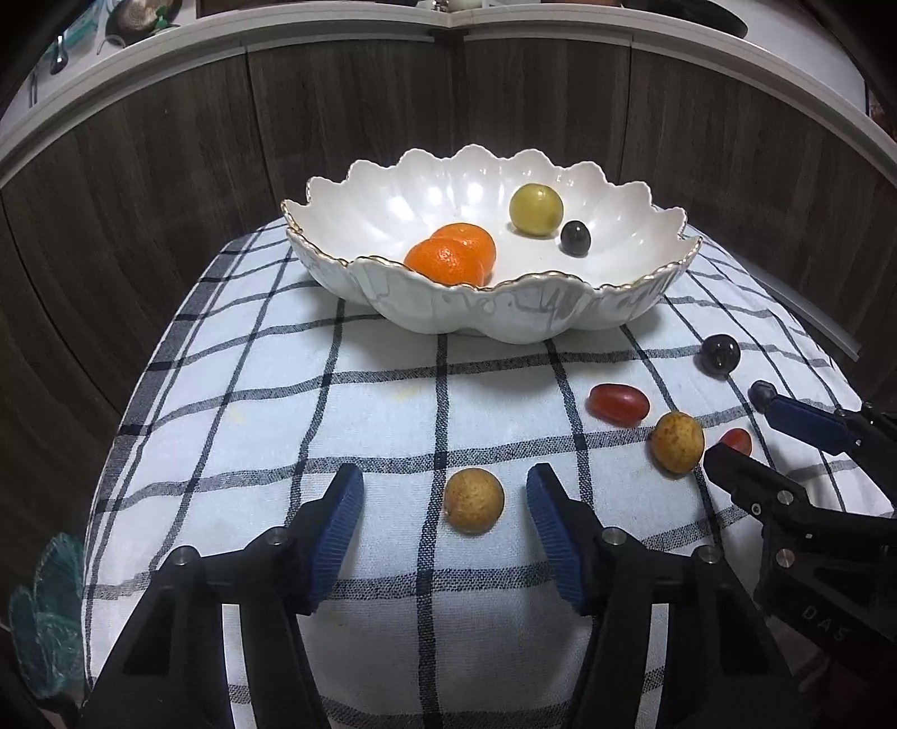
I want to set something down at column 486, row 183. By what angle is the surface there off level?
50°
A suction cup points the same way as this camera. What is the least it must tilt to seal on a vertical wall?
44°
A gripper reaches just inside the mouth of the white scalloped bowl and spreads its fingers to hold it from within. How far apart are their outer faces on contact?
0.271 meters
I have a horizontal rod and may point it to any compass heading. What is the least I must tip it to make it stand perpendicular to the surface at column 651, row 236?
30°
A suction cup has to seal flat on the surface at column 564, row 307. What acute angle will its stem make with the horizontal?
21°
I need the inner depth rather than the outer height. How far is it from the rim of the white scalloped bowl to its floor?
0.059 meters
